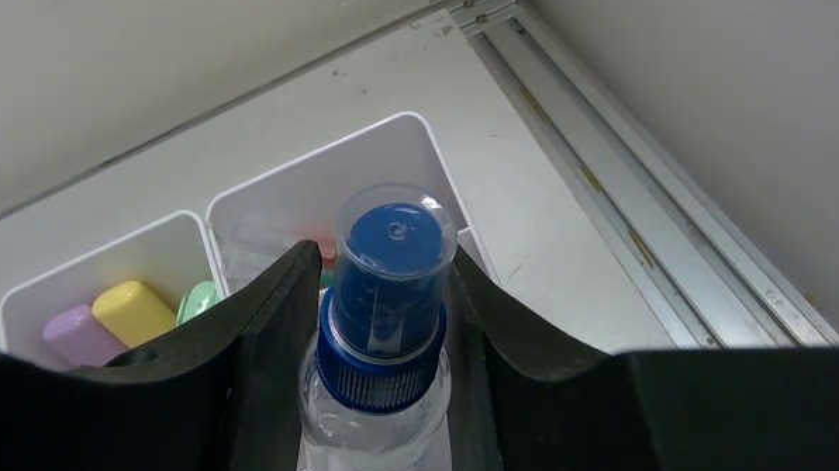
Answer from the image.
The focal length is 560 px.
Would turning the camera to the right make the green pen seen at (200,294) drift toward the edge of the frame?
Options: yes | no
yes
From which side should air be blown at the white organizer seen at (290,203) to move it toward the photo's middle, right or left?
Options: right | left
left
